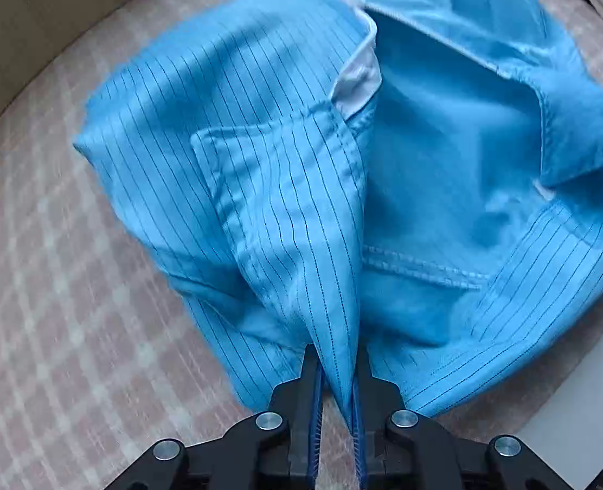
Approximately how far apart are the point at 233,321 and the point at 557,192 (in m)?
0.154

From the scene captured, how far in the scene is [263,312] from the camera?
11.6 cm

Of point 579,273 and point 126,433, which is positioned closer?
point 579,273

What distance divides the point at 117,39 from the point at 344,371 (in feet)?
1.109

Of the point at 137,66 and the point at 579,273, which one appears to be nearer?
the point at 579,273

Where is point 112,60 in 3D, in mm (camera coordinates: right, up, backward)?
(-170, 162, -226)

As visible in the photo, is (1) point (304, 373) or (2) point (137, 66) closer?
(1) point (304, 373)

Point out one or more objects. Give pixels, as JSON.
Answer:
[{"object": "plaid-covered table", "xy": [42, 334]}]

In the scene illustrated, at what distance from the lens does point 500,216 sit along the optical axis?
122 mm

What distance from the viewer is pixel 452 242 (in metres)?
0.121

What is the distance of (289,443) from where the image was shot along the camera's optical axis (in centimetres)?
6.7

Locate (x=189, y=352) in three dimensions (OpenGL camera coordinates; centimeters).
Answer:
(-5.3, -4.9, -14.4)

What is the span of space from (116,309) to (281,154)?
121 millimetres

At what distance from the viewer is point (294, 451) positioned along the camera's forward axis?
6.4 cm

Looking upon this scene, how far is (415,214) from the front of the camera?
12.3 centimetres

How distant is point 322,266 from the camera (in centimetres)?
9.4

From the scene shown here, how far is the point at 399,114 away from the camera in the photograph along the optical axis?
0.128 m

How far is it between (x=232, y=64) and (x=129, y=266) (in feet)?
0.368
